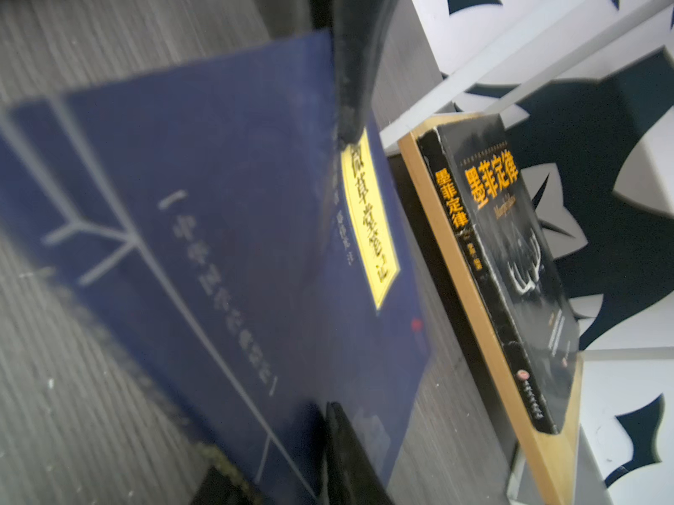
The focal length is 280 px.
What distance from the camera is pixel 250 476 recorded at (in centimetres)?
6.0

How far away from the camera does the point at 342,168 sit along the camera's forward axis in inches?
4.05

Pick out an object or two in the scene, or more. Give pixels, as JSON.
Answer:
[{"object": "navy paperback", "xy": [217, 227]}]

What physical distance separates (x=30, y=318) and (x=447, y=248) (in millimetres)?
220

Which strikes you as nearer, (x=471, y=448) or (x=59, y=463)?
(x=59, y=463)

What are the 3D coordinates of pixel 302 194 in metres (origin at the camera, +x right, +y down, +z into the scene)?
(-0.010, -0.015, 0.077)

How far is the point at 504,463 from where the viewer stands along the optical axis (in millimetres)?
257

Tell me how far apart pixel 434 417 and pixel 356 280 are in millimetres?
139

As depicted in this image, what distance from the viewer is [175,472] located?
91 mm

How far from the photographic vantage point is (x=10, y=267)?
0.240ft

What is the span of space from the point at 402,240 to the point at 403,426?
10.3cm

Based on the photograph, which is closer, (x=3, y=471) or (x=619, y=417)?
(x=3, y=471)

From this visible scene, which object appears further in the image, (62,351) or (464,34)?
(464,34)

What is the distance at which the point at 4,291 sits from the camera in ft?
0.232

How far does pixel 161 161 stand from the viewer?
3.9cm

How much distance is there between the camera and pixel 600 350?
0.433m

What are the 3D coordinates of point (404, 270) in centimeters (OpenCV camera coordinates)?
(3.8, 1.0, 17.4)

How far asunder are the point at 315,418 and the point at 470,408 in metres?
0.202
